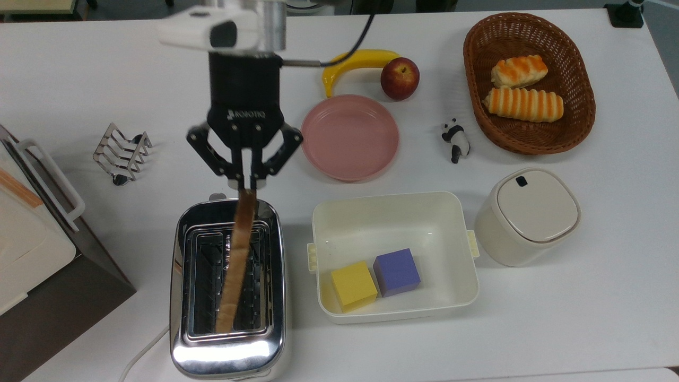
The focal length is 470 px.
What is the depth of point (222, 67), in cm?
47.8
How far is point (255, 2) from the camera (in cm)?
45.0
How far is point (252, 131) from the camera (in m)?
0.525
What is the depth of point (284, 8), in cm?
47.6
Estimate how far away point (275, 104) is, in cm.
52.1
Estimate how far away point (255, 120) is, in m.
0.521
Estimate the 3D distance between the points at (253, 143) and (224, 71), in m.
0.085
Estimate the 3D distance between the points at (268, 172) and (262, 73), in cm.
11.6
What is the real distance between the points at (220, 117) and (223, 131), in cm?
1.5
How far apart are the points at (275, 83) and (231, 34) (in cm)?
7.6
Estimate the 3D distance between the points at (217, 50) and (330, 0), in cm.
15.6
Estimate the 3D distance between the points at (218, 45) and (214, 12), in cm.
3.7
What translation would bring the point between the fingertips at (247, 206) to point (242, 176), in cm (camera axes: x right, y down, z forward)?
-0.1, -3.4, -2.7
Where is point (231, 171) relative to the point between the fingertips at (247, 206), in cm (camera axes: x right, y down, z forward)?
-1.3, -4.0, -2.7
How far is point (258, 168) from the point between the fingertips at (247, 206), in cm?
5.4
